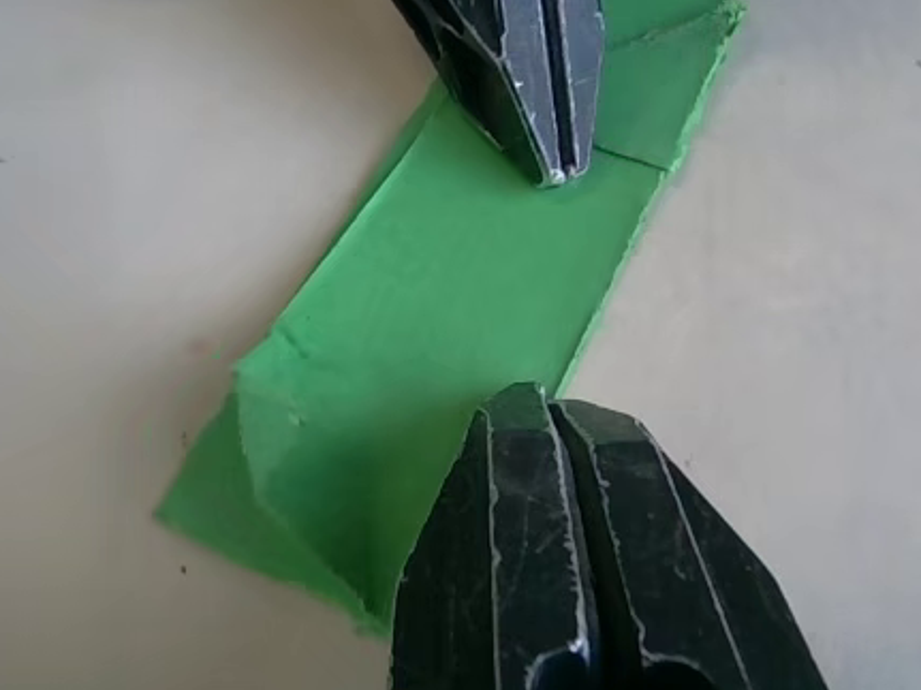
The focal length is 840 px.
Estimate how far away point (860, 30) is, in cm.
13.2
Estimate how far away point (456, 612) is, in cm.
6.2
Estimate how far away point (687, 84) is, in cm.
12.9
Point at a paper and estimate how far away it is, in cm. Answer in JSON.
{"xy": [462, 287], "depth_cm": 11.5}
